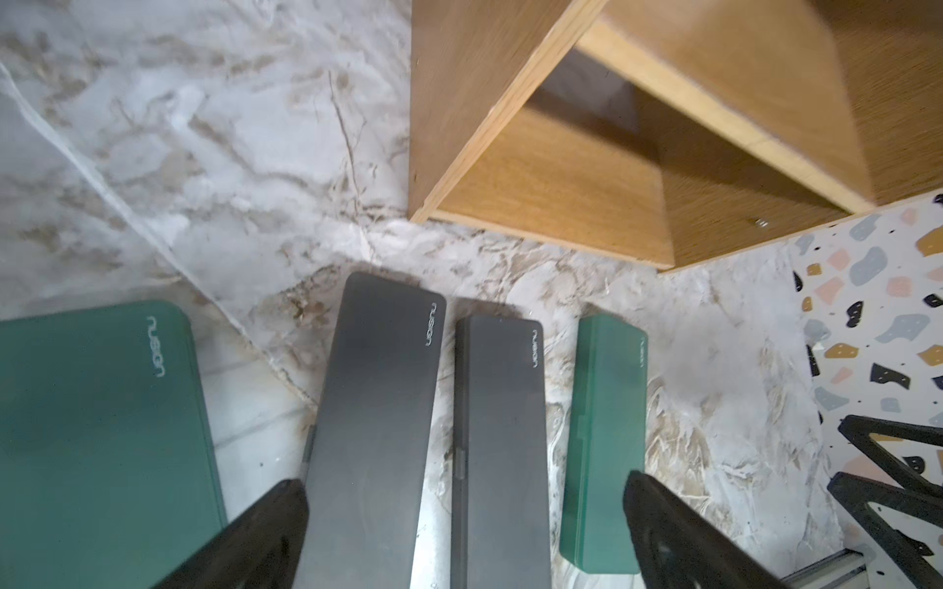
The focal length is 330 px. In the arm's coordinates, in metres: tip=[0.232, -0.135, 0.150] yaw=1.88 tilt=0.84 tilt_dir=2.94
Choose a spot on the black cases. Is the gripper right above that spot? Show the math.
Black cases: pixel (372, 408)
Going straight down, the gripper lands at: (370, 443)
Offset right in the picture ≈ -0.001 m
Offset up in the picture ≈ 0.018 m
Picture right, in the arm's axes = (cos(yaw), sin(yaw)) = (cos(1.88), sin(1.88)) = (-0.304, 0.953)
Picture up, in the arm's axes = (-sin(yaw), cos(yaw)) = (-0.953, -0.304)
Move = offset right * picture right + offset up * picture up = -0.001 * (-0.304, 0.953) + 0.018 * (-0.953, -0.304) = (-0.017, -0.006) m
New position = tip + move = (0.232, -0.135) + (-0.017, -0.006) = (0.215, -0.141) m
Distance to move = sqrt((-0.017)^2 + (-0.006)^2) = 0.018 m
Lined up (within 0.02 m)? 0.018 < 0.02, so yes
